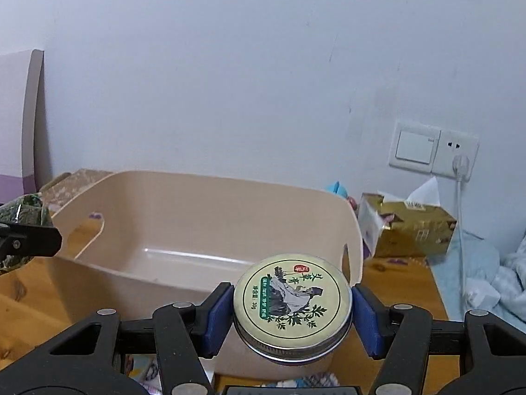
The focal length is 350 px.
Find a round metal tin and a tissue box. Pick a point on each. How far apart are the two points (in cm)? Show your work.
Round metal tin: at (292, 298), depth ≈ 13.0 cm
Tissue box: at (413, 229), depth ≈ 48.4 cm
Gap across the image ≈ 17.3 cm
Depth gap = 48.4 − 13.0 = 35.4 cm
Distance = √(gap across the image² + depth gap²) = √(17.3² + 35.4²) = 39.4 cm
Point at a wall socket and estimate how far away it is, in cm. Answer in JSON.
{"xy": [441, 151], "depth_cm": 60.4}
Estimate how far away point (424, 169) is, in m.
0.623
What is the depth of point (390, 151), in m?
0.622
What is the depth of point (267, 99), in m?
0.603
